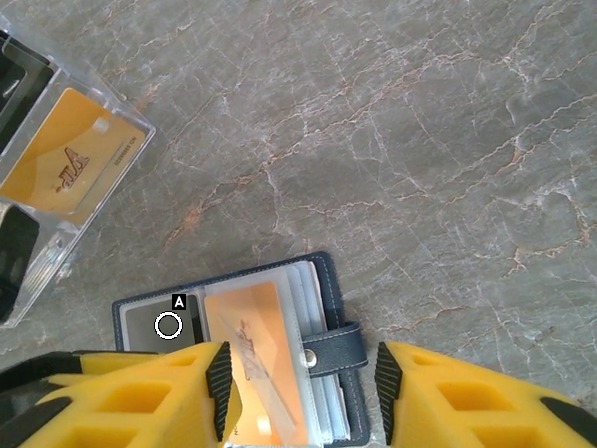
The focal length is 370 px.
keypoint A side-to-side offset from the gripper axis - 3.4 inches to the left
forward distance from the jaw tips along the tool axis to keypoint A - 4.4 inches
